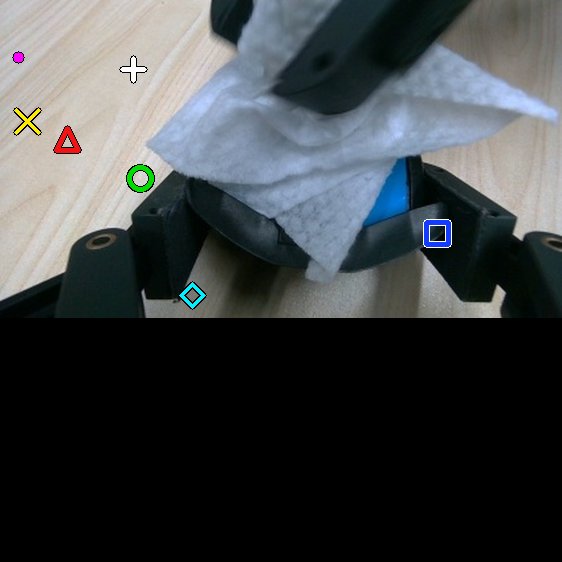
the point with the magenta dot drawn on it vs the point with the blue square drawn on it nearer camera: The point with the blue square drawn on it.
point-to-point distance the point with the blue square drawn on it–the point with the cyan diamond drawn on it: 7.6 cm.
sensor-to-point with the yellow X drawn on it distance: 12.7 cm.
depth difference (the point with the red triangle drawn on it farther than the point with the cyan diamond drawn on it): 2.8 cm.
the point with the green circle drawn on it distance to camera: 11.4 cm.
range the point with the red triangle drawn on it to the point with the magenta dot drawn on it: 6.3 cm.
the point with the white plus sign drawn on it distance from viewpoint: 14.0 cm.
